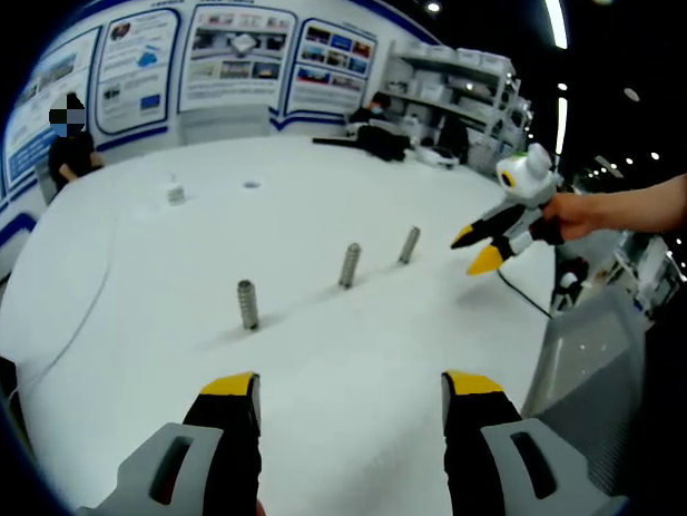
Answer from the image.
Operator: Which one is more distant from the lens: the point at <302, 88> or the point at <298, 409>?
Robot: The point at <302, 88>.
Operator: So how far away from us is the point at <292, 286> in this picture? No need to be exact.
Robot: 266 millimetres.
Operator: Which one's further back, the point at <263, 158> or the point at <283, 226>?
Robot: The point at <263, 158>.
